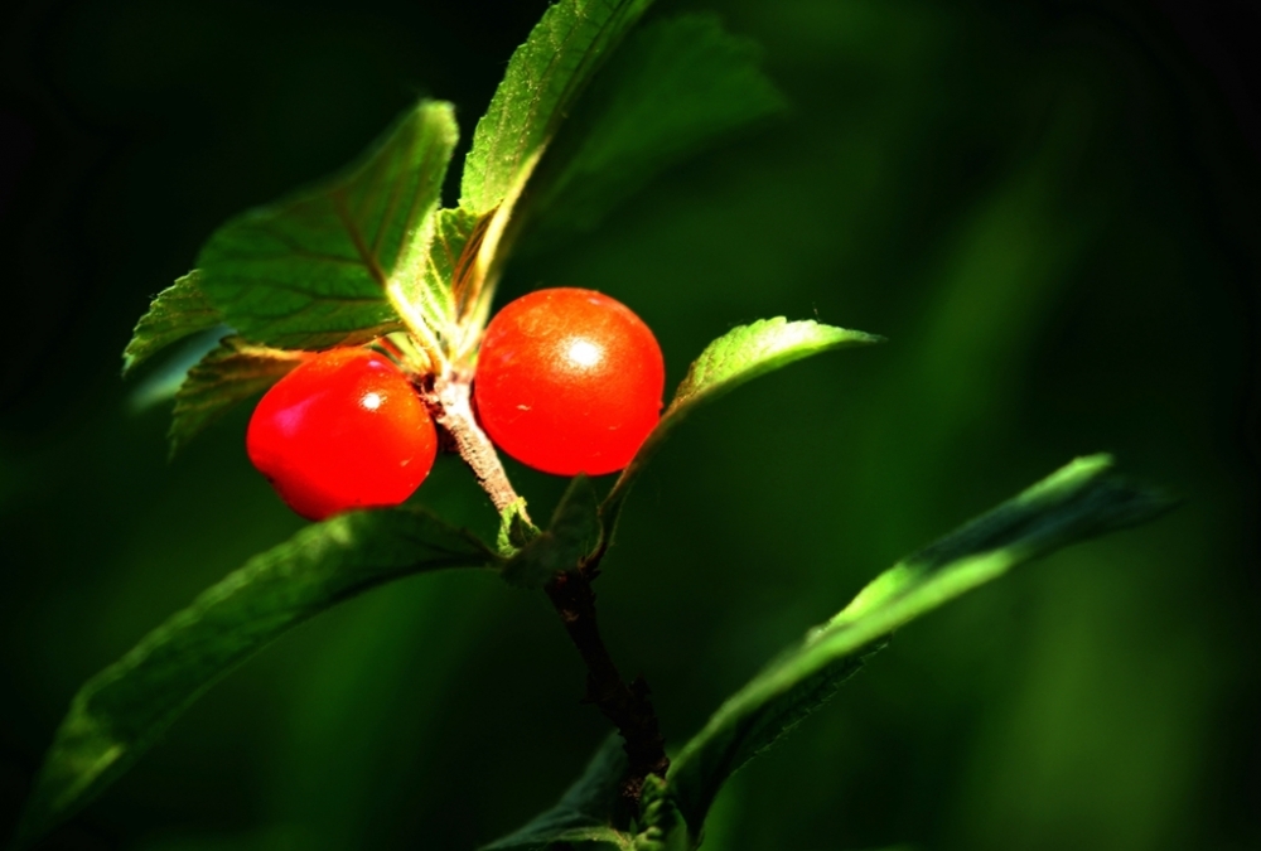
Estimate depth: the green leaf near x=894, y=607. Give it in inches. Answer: ~4 in
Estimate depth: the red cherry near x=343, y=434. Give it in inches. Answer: ~4 in
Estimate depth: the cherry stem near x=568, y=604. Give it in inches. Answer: ~4 in
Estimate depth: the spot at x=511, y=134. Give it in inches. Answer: ~4 in
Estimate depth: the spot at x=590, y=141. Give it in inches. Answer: ~5 in
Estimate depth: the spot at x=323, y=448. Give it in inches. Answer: ~4 in
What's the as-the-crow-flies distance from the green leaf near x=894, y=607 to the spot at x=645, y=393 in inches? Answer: ~1 in
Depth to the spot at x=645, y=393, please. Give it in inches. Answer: ~5 in
